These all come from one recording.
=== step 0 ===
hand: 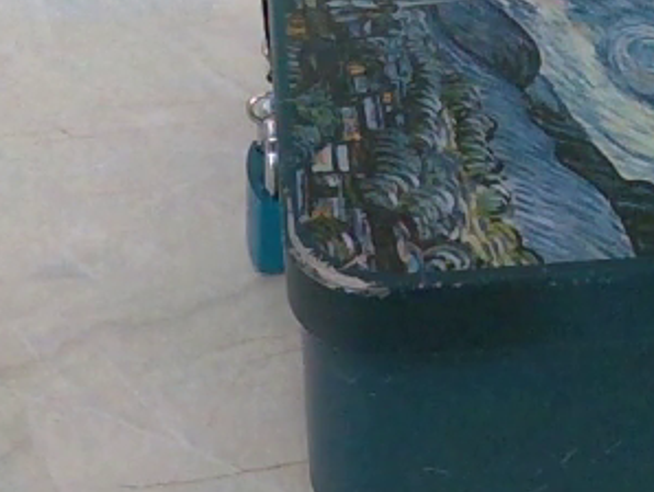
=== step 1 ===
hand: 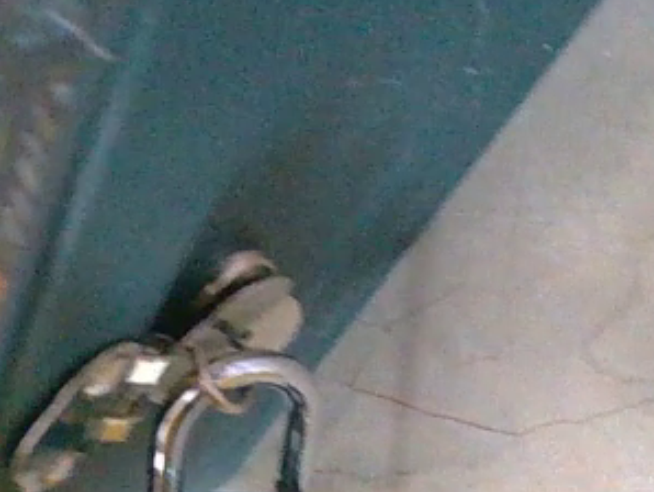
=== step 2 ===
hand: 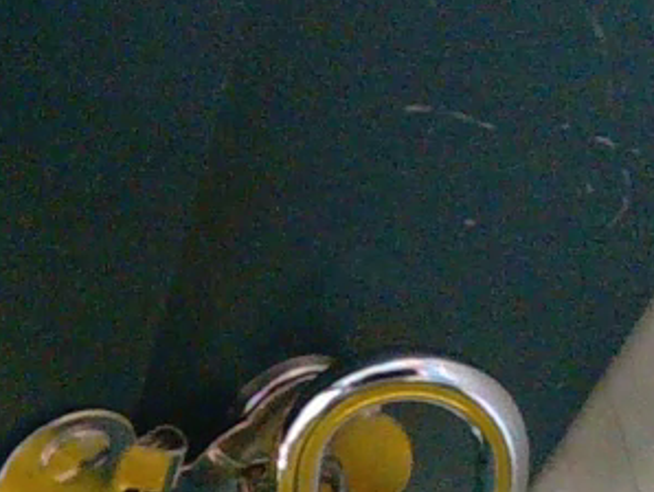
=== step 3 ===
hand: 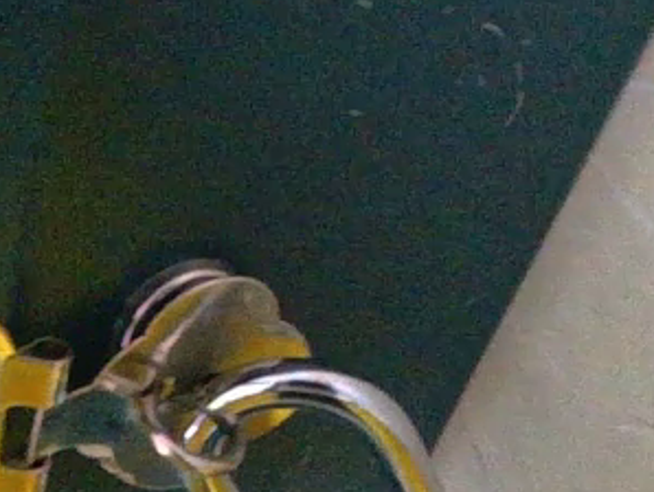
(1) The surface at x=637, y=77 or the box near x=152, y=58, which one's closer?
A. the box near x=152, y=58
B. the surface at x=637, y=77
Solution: A
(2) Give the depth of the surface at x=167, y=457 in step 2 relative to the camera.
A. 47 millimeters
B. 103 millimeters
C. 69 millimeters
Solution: C
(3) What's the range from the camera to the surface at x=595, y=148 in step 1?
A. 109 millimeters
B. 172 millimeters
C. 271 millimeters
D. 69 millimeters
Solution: A
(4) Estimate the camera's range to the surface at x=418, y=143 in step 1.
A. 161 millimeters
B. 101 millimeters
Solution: B
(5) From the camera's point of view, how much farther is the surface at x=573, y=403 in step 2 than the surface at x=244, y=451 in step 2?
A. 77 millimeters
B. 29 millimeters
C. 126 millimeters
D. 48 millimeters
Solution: B
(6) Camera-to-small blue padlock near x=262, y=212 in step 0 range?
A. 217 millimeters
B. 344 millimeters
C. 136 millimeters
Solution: A
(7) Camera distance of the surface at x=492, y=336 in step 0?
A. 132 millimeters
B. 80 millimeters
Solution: A
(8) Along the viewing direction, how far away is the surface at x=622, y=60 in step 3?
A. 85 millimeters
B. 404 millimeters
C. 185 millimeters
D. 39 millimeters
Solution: A
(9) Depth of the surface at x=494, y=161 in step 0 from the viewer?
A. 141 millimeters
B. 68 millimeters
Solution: A
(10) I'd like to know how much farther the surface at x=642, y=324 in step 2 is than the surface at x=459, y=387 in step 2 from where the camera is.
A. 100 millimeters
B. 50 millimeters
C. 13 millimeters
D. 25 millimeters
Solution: D
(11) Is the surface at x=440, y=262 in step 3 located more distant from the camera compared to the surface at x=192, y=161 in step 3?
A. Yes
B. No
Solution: A
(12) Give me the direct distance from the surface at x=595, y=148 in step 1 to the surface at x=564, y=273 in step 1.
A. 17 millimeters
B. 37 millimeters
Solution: A
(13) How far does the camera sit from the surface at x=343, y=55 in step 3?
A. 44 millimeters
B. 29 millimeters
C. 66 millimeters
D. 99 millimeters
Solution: C
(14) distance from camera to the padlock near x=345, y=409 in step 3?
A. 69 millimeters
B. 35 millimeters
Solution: A
